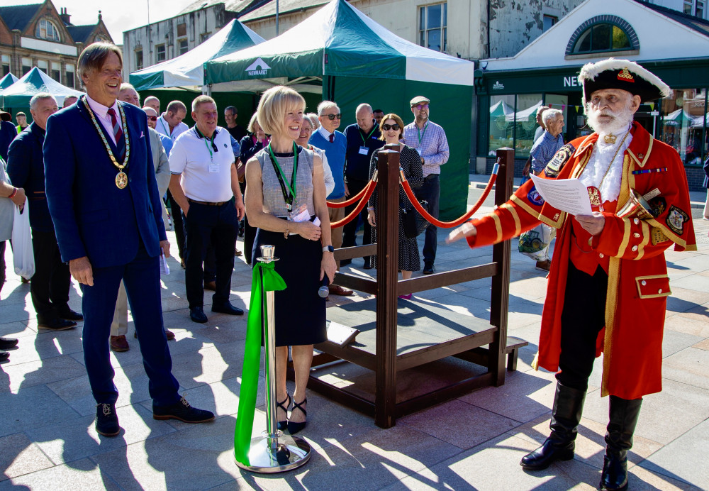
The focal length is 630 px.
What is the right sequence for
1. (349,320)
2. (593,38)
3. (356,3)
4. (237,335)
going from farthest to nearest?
(356,3)
(593,38)
(237,335)
(349,320)

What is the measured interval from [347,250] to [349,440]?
1.37 metres

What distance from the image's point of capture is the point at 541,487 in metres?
2.89

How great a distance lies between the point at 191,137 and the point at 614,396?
4005 millimetres

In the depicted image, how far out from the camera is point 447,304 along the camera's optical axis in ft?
20.1

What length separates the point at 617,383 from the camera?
113 inches

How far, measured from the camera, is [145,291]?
3.47 metres

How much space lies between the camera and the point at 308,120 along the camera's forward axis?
5.86 meters

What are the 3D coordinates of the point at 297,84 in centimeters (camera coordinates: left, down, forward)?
(113, -319, 1252)

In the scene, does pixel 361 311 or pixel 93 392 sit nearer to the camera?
pixel 93 392

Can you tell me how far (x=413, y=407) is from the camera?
3.66 m

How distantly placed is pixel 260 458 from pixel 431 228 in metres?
4.57

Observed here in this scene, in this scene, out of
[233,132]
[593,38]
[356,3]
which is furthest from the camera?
[356,3]

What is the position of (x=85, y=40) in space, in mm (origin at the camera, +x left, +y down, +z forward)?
(28588, -21808, 67188)

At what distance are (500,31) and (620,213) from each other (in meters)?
21.2

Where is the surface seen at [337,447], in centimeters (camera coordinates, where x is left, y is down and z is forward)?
(9, 105, 329)

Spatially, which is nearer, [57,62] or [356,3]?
[356,3]

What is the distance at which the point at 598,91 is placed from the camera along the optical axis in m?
2.90

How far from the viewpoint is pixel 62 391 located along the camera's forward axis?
396 centimetres

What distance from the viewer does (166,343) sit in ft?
11.7

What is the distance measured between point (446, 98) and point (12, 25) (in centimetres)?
6473

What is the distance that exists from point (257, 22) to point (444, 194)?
19727 mm

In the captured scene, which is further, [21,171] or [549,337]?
[21,171]
